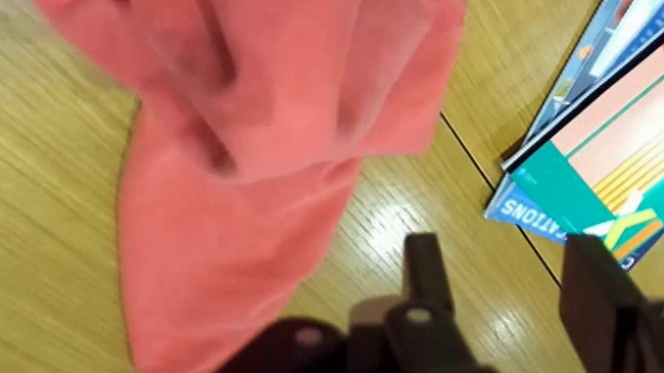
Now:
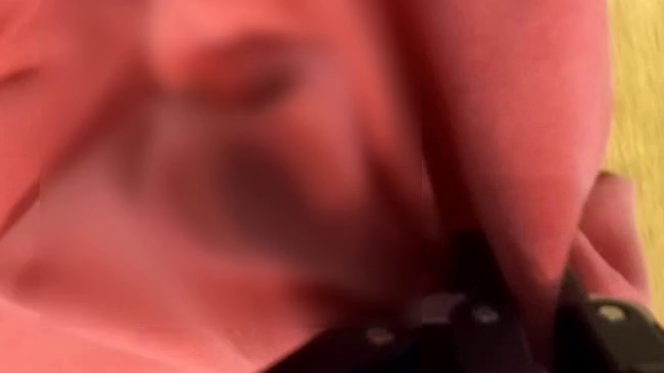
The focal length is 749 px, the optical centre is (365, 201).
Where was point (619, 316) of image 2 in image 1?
on the gripper
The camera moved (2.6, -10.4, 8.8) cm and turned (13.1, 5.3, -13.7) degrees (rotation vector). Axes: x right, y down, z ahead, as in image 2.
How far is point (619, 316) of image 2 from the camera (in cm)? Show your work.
Same point in image 1: it moves with the camera, so can't triangulate
Depth ~ 12.7 cm
